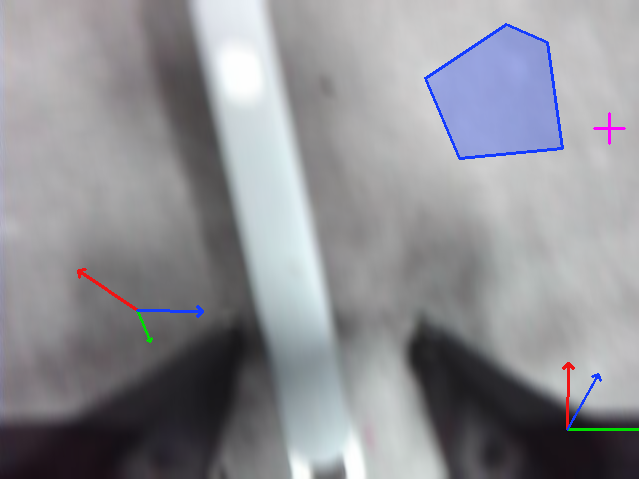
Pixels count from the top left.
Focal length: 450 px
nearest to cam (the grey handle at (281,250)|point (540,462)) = point (540,462)
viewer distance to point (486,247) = 5.8 in
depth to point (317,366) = 4.4 in
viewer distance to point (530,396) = 3.4 in
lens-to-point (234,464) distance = 5.2 in
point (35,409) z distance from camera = 5.1 in
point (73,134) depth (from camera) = 5.5 in
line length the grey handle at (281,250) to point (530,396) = 2.4 in
